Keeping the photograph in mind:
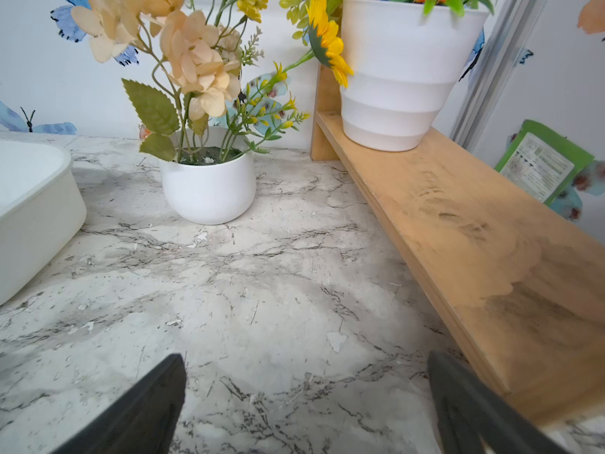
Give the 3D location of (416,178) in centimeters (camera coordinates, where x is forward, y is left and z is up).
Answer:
(21.7, -9.7, 3.8)

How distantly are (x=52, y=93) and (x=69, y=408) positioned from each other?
1.545ft

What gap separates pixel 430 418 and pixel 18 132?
622mm

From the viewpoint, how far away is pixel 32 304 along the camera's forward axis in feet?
0.64

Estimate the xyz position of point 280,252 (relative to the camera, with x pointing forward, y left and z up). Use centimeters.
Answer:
(25.5, 2.2, -2.4)

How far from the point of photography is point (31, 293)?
7.91 inches

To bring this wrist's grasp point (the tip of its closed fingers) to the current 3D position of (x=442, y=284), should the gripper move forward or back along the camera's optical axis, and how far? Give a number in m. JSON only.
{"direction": "forward", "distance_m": 0.044}

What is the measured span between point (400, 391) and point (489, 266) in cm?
9.7

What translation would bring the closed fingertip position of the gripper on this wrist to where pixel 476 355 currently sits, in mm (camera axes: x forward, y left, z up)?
(23, -81, -5)

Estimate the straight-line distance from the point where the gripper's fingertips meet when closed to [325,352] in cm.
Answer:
10.2

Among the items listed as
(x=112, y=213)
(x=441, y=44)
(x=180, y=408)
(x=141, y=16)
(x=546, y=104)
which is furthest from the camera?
(x=546, y=104)

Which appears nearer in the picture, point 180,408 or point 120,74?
point 180,408

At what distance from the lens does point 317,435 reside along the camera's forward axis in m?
0.15

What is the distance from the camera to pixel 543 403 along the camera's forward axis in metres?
0.10

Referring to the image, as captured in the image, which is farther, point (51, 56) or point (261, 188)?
point (51, 56)

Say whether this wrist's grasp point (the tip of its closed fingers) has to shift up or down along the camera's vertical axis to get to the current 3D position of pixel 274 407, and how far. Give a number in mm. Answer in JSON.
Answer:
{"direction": "down", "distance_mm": 56}

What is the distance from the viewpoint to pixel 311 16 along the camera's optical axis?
224 mm

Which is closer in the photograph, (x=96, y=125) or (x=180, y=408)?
(x=180, y=408)

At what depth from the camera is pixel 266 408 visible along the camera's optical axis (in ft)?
0.53

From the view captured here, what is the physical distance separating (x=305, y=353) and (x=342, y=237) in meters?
0.13

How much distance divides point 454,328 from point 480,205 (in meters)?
0.11

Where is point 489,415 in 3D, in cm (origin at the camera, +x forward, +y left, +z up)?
(6.7, -4.9, -4.6)

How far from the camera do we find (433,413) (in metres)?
0.17

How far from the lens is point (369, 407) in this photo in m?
0.17

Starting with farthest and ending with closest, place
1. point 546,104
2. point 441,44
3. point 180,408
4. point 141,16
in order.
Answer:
point 546,104, point 441,44, point 141,16, point 180,408

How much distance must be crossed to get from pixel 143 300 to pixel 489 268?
0.25 metres

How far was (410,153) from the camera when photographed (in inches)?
10.10
